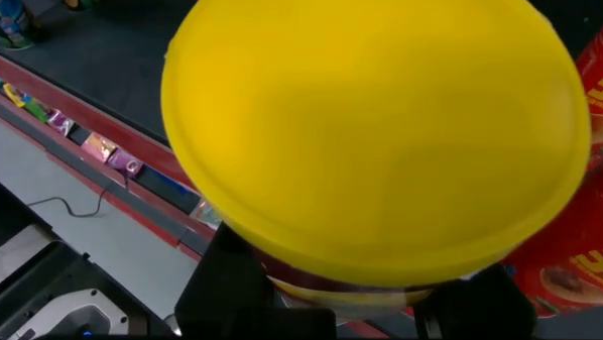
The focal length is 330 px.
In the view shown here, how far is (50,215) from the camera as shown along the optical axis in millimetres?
1385

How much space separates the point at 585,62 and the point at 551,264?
15.1 cm

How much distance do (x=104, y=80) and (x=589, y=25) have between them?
0.591 m

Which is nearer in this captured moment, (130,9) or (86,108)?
(86,108)

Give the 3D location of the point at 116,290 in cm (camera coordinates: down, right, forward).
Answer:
(15.8, -24.4, 44.6)

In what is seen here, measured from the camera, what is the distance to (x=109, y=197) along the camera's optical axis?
1343 millimetres

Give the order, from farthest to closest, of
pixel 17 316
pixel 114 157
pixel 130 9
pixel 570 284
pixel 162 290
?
pixel 162 290
pixel 114 157
pixel 130 9
pixel 17 316
pixel 570 284

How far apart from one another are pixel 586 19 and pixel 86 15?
0.713 metres

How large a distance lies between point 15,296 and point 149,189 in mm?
441

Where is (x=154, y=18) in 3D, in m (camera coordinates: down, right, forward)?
(-0.252, -0.244, 0.557)

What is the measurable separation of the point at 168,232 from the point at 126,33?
83.4cm

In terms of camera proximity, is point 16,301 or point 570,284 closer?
point 570,284

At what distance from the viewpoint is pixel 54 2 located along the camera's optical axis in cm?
60.5

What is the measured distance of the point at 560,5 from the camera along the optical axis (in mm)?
328

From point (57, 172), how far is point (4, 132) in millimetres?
413

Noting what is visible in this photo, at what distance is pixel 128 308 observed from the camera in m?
0.429

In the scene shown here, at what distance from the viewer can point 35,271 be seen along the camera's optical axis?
449 millimetres

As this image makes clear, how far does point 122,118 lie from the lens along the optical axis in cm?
43.6

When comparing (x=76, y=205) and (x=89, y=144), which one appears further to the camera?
(x=76, y=205)

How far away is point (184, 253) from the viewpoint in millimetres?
1207

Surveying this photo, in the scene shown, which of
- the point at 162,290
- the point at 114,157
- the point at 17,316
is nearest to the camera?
the point at 17,316

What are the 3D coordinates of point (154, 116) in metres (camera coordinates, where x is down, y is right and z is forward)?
(-0.069, -0.188, 0.432)

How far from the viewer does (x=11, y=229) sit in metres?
0.475
